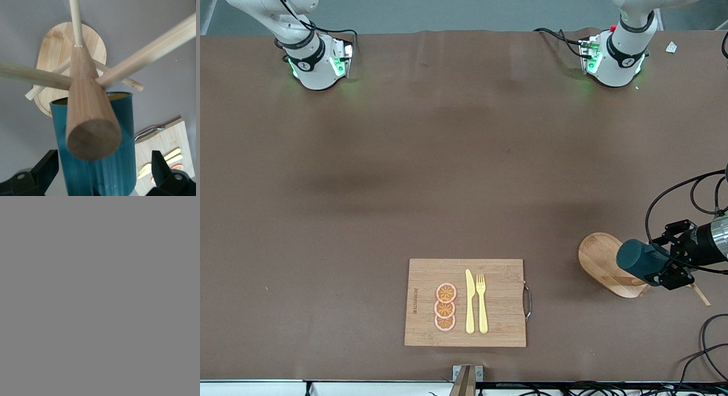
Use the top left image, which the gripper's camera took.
**Question:** whats the distance gripper tips -> the blurred wooden rack at column 90, row 122
Answer in cm. Roughly is fine. Number only.
**Answer:** 11

**Question:** Straight-line distance, gripper fingertips to the cup at column 105, row 164 in cm? Roughly is fine. Number only.
**Answer:** 6

